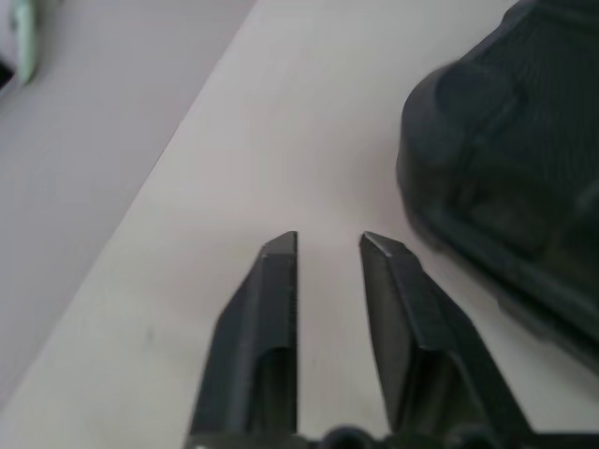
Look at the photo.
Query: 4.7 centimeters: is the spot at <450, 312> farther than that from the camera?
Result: yes
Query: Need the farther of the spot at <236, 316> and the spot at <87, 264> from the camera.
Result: It would be the spot at <87, 264>.
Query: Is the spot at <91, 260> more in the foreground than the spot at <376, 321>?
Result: no
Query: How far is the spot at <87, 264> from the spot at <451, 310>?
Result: They're about 19.5 centimeters apart.
